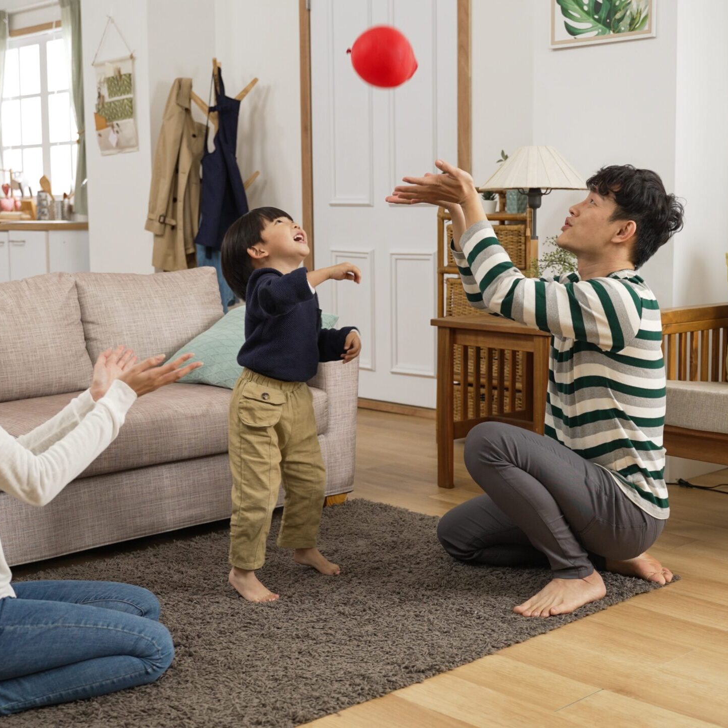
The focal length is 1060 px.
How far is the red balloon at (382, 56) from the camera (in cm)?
271.3
